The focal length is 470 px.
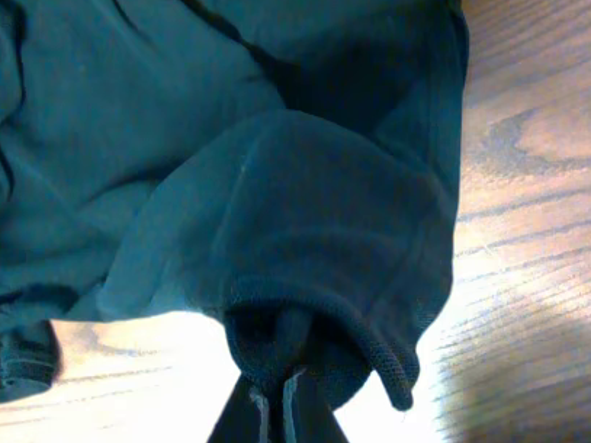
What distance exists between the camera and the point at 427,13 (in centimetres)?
30.2

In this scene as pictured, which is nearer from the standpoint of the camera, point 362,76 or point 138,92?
point 362,76

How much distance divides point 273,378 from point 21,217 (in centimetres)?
35.2

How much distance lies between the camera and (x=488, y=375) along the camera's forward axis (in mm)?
305

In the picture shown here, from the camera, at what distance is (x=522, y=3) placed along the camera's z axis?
29.9cm

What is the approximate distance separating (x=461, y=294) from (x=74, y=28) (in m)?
0.340

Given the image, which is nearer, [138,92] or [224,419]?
[224,419]

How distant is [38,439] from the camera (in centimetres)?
37.7

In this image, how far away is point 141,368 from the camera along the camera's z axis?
35.6 cm

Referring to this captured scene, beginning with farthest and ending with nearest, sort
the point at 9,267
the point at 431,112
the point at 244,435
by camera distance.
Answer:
the point at 9,267
the point at 431,112
the point at 244,435

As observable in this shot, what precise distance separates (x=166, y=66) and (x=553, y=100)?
0.259 meters

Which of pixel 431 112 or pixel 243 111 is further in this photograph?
pixel 243 111

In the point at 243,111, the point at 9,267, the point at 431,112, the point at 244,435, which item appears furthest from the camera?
the point at 9,267

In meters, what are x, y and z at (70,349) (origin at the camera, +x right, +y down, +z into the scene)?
(-0.182, 0.103, 0.369)

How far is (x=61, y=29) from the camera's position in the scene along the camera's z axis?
355mm

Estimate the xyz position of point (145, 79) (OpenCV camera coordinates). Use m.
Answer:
(-0.111, -0.105, 0.345)

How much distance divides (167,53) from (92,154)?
9.7 cm

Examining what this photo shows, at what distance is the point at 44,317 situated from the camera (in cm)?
36.0

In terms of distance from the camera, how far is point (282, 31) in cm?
32.0

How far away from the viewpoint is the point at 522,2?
0.299 m

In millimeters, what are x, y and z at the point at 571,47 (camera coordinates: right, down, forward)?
(167, -106, 294)

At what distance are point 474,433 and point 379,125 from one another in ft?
0.683

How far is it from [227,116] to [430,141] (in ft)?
0.462
